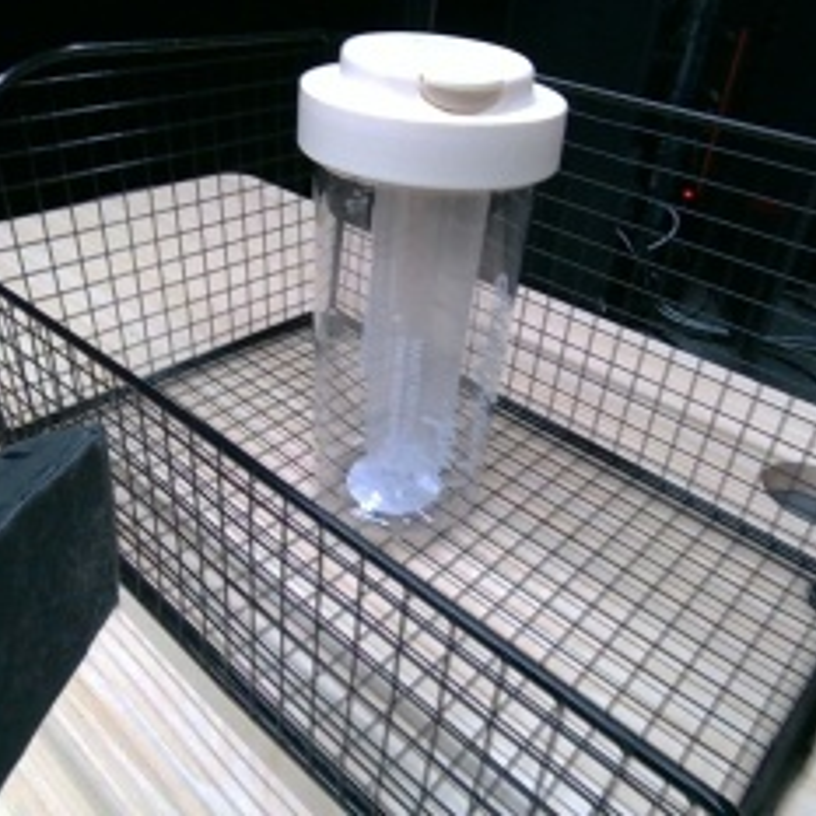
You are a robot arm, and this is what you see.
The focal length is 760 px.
**Between saying the basket seen at 691,400 is on the photo's right and saying it is on the photo's left, which is accurate, the second or the first?
Options: the second | the first**
the first

**Tapping the basket seen at 691,400 on its left edge sends it which way, toward the centre or away from the centre of the image?
Options: toward the centre | away from the centre**
away from the centre

